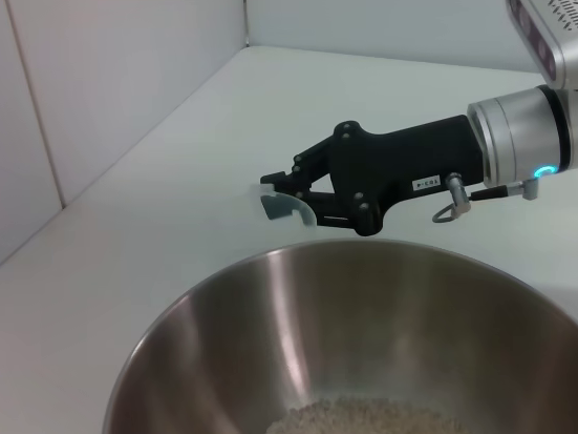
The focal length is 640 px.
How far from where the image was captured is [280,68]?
77.8 cm

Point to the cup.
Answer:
(276, 206)

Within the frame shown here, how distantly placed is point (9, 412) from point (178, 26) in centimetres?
42.7

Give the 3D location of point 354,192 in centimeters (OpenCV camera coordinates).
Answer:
(3.9, -1.5, 38.3)

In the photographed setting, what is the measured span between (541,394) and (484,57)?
0.537 metres

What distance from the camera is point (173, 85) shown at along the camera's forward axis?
682 mm

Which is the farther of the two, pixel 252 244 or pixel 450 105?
pixel 450 105

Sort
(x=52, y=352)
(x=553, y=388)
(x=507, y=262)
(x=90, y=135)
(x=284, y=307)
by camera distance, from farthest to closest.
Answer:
1. (x=90, y=135)
2. (x=507, y=262)
3. (x=52, y=352)
4. (x=284, y=307)
5. (x=553, y=388)

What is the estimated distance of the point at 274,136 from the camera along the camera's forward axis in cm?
64.3

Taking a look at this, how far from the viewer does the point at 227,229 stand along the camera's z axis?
517 mm

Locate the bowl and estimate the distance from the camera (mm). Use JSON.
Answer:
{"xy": [309, 318], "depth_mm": 358}

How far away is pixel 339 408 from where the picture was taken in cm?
36.4

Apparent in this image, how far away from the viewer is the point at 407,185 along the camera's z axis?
1.241 feet

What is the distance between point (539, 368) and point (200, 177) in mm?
355

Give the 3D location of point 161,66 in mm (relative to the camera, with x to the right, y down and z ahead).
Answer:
(-130, -152, 651)

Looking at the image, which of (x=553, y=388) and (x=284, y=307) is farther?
(x=284, y=307)

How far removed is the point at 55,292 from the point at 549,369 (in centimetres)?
33.1

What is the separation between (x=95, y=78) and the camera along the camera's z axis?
0.553 meters

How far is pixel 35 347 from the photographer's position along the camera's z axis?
0.421 meters

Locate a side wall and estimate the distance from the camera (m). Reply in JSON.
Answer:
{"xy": [89, 87], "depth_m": 0.546}
